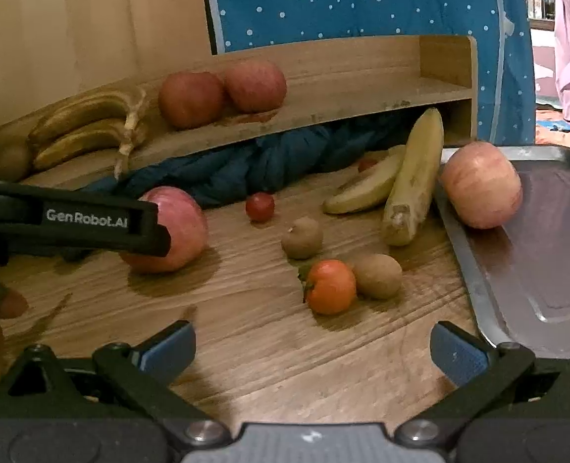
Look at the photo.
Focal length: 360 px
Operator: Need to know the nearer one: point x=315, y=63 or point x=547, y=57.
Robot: point x=315, y=63
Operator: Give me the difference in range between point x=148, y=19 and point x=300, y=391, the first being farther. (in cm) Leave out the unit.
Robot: 19.6
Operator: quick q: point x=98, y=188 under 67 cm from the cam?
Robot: yes
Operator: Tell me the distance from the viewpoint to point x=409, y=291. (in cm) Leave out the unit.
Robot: 20.9
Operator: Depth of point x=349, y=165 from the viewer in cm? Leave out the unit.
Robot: 39.9
